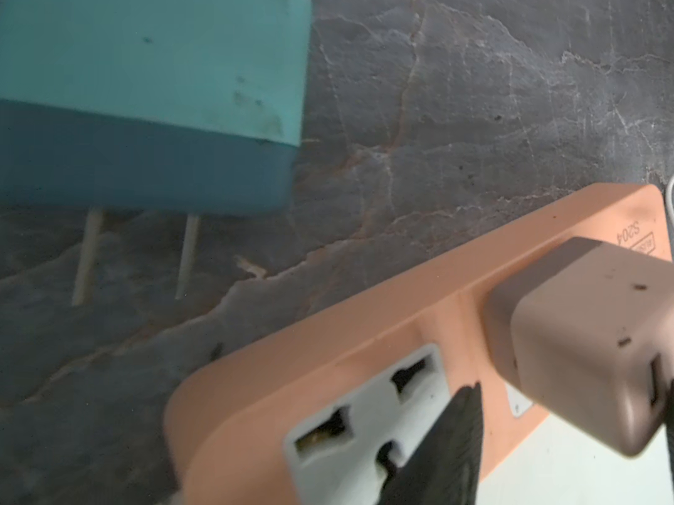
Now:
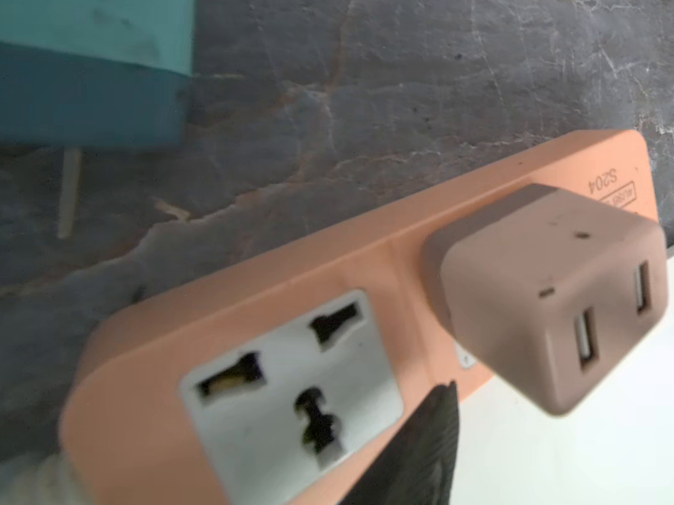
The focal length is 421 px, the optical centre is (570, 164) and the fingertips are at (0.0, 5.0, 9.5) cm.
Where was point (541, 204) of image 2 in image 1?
[591, 257]
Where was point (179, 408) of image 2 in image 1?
[282, 464]
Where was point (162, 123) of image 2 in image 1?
[277, 190]
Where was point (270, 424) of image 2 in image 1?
[355, 479]
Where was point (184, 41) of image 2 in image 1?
[298, 116]
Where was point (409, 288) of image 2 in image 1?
[473, 341]
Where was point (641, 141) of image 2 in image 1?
[659, 195]
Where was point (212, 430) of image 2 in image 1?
[307, 486]
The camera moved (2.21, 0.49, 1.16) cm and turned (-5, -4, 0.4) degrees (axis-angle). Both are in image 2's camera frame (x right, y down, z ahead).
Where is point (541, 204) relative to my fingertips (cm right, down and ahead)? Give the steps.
Match in image 1: (591, 257)
Lens distortion: small
Corrected for the turn = (591, 257) rotated by (5, 4, -0.4) degrees = (621, 219)
Shift in x = 621 - 541 = 80 px
Pixels from centre = 621 - 570 = 51 px
Depth = (focal length · move right - pixels from centre · move ahead) / shift = (421 · 2.21 - 51 · 1.16) / 80 = (930.41 - 59.16) / 80 = 871.25 / 80 = 10.9 cm
Right of the camera = (x - centre x) · depth / focal length = (541 - 570) · 10.9 / 421 = -0.8 cm
Down from the camera = (y - centre y) · depth / focal length = (204 - 164) · 10.9 / 421 = 1.0 cm
Offset = (right, down, depth) - fingertips = (-0.8, 1.0, 10.9) - (0.0, 5.0, 9.5) = (-0.8, -4.0, 1.4) cm
Would closing now pinch that exact spot? no
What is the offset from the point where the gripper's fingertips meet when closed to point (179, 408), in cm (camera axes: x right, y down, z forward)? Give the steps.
Match in image 1: (282, 464)
Lens distortion: small
Corrected for the turn = (282, 464) rotated by (5, 4, -0.4) degrees = (339, 403)
Shift in x = 339 - 179 = 160 px
Pixels from centre = 339 - 570 = -231 px
Depth = (focal length · move right - pixels from centre · move ahead) / shift = (421 · 2.21 - (-231) · 1.16) / 160 = (930.41 - (-267.96)) / 160 = 1198.37 / 160 = 7.5 cm
Right of the camera ≈ -7.0 cm
Down from the camera ≈ 4.1 cm
Offset = (right, down, depth) - fingertips = (-7.0, 4.1, 7.5) - (0.0, 5.0, 9.5) = (-7.0, -0.9, -2.0) cm
Would closing now pinch that exact spot? no
